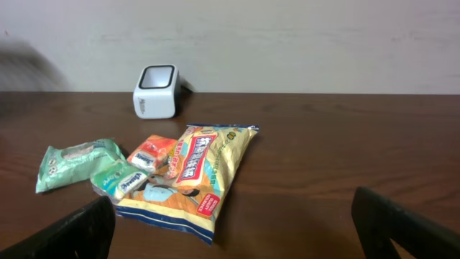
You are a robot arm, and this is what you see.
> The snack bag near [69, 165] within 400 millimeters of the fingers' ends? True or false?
True
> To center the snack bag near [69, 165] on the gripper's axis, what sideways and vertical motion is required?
228 millimeters left, 114 millimeters down
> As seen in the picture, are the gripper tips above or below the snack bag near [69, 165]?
Below
